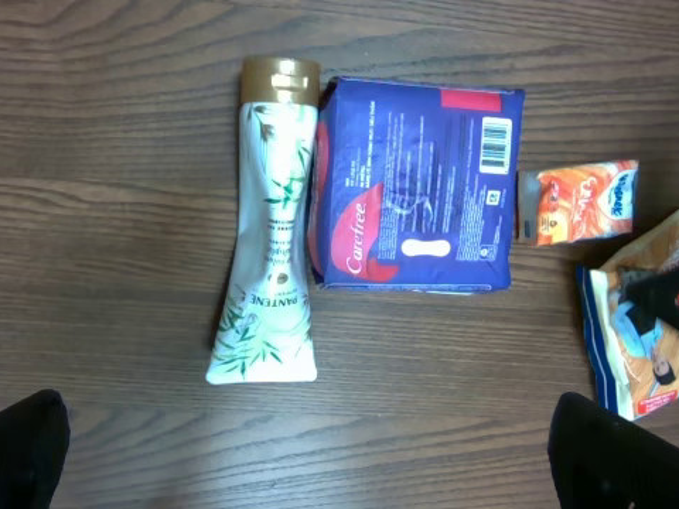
1. Estimate the distance between the camera and the surface at (292, 396). Use centimeters. No need to be exact. Return JSON.
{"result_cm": 34}
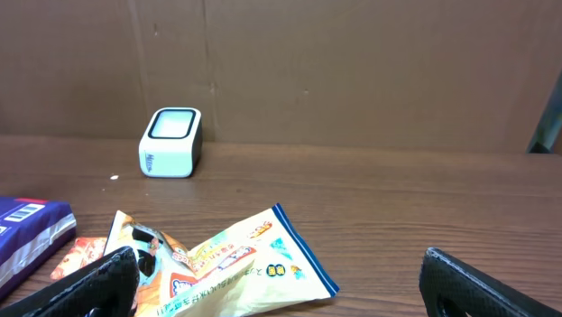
2. Estimate the distance between the camera and the surface at (432, 144). Use centimeters. No need to be exact. Return JSON.
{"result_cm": 63}
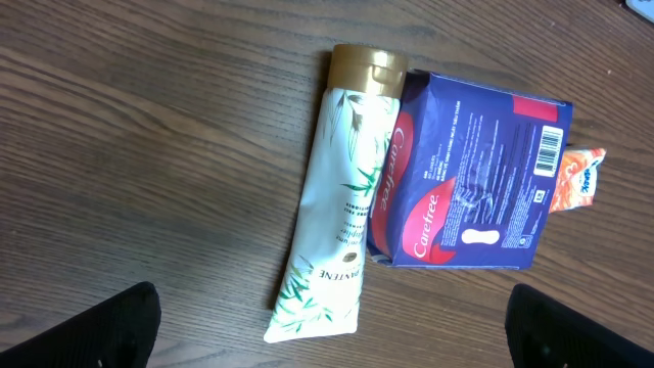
3. Estimate the distance between the camera and the surface at (178, 70). Use centimeters. No need to be exact. Return JSON.
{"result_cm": 21}
